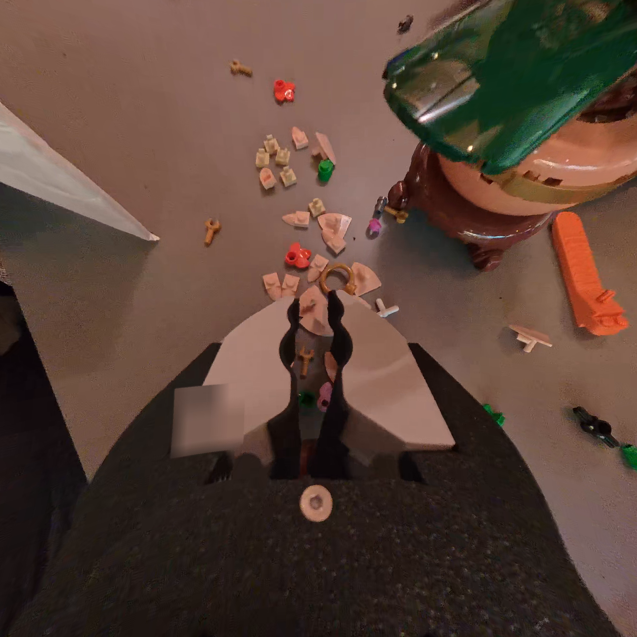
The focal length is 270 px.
### How far into the scene is the point at [207, 315], counting from the camera?
That's 0.145 m.

### farther from camera: the point at [559, 470] or the grey table seen at [138, 120]?
It's the grey table seen at [138, 120].

### How far is the point at [549, 240] from me, looking through this camera?
Roughly 0.160 m.

